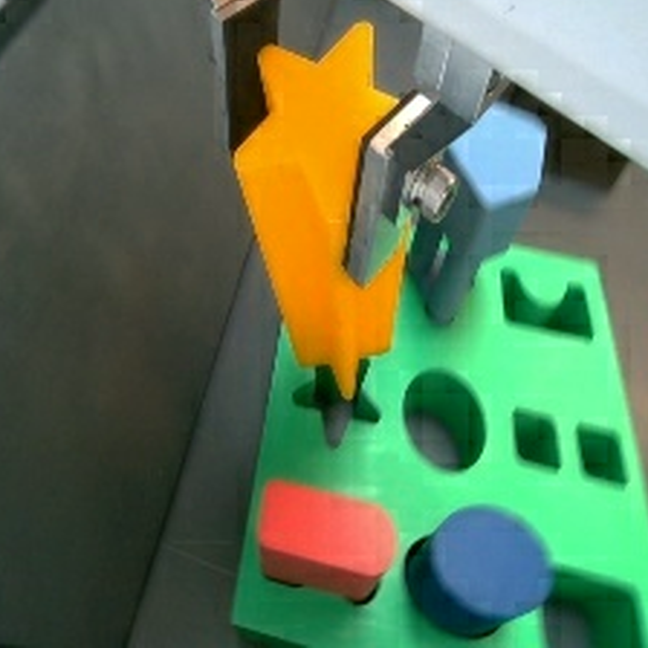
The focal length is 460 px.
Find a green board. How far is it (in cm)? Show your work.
Pixel: (527, 383)
Endpoints: (261, 446), (634, 446)
Size in the image = 634 - 261 = 373 px
Physical size ≈ 23.2 cm
Distance from the camera = focal length · physical size / size in the image = 460 · 23.2 / 373 = 28.6 cm
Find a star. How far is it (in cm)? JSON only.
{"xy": [296, 172], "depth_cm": 13.0}
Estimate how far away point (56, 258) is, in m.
0.277
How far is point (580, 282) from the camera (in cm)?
33.7
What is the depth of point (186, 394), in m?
0.331
